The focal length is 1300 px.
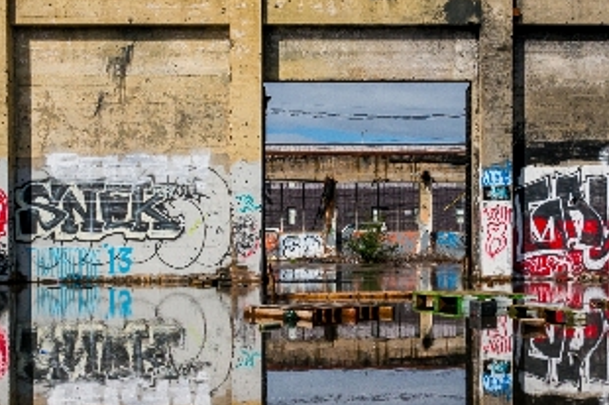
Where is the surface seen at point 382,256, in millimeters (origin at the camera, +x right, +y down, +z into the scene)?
(2600, 1810, 43313)

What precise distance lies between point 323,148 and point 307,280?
15521 millimetres

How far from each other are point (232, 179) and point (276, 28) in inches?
120

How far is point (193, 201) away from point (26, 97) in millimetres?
3815

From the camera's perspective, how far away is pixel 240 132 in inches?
979

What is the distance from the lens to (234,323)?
17614 mm

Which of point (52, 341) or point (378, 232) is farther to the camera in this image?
point (378, 232)

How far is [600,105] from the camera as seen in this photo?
999 inches

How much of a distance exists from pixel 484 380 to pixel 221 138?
47.3 feet

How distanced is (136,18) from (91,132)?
2395mm

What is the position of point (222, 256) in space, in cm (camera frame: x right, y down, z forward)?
(-160, 106, 2559)

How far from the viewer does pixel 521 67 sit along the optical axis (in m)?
25.3

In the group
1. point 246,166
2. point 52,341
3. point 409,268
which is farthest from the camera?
point 409,268

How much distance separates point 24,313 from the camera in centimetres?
1909

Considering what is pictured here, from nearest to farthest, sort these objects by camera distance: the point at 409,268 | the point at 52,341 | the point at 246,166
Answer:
the point at 52,341, the point at 246,166, the point at 409,268

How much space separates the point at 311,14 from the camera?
24976 mm

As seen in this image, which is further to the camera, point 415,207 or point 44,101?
point 415,207

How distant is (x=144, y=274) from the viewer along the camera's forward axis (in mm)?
25818

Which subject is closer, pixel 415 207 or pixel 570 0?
pixel 570 0

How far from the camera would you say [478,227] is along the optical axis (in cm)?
2533

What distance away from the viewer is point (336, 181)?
4467cm

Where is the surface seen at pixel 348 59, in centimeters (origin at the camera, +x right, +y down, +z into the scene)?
(86, -278, 2530)

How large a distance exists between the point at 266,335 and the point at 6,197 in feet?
35.8
